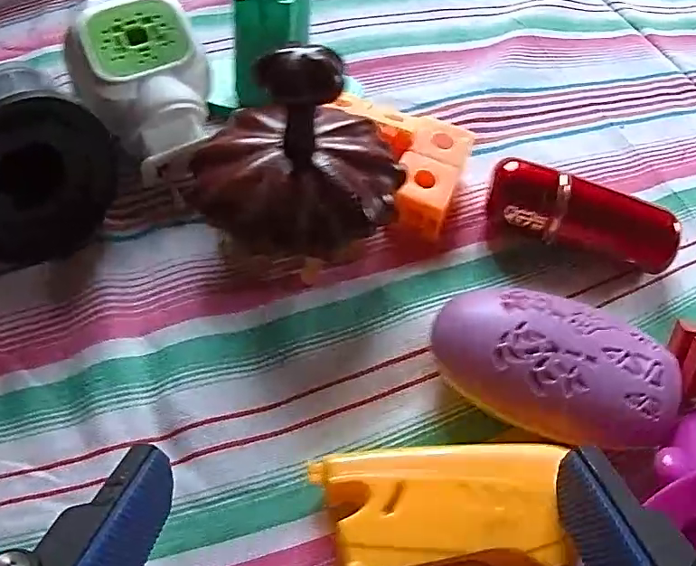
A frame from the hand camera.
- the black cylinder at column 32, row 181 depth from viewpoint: 15.2 cm
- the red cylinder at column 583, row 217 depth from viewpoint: 17.2 cm
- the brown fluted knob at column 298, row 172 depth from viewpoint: 15.1 cm
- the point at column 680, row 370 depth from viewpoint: 13.8 cm
